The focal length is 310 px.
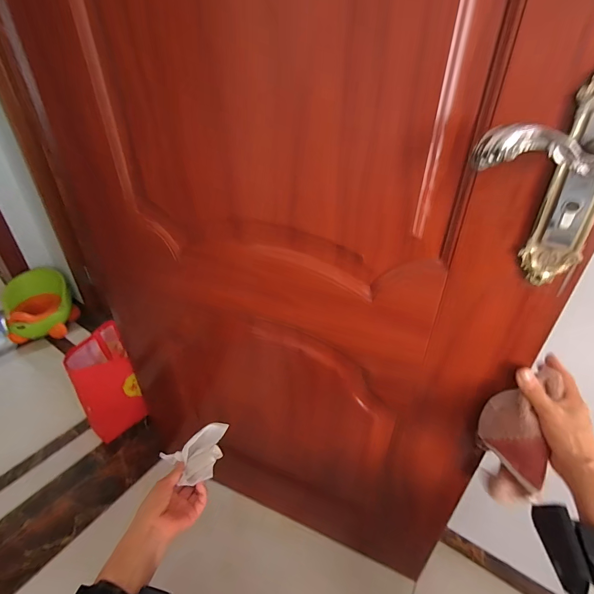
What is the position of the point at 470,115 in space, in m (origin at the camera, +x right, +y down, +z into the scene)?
(0.174, -0.182, 0.314)

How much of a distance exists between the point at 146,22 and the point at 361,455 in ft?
2.493

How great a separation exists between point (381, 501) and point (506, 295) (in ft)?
1.745

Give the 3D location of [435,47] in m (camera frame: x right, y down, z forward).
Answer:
(0.131, -0.237, 0.297)

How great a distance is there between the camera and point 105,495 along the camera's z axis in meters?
0.892

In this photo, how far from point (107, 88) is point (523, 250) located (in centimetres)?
58.5

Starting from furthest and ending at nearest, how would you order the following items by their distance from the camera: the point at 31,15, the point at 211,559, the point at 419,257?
the point at 211,559, the point at 31,15, the point at 419,257

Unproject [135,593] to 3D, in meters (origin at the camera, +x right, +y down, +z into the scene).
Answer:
(-0.184, 0.336, 0.355)

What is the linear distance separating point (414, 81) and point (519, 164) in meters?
0.133

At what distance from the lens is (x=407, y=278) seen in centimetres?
42.4

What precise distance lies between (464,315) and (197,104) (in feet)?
1.463

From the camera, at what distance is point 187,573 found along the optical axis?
0.769 metres

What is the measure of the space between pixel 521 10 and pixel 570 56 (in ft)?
0.185

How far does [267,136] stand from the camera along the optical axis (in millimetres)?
399

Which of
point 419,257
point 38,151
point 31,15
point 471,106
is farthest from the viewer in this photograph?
point 38,151

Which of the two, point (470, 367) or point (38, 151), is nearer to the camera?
point (470, 367)

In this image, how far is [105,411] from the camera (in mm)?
995

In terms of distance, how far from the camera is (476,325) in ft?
1.331

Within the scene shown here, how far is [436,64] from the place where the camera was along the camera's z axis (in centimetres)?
30.3

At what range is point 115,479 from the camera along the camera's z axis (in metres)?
0.918

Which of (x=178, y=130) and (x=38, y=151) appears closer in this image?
(x=178, y=130)

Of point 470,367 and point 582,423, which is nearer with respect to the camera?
point 582,423

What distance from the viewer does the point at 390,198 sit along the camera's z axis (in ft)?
1.232
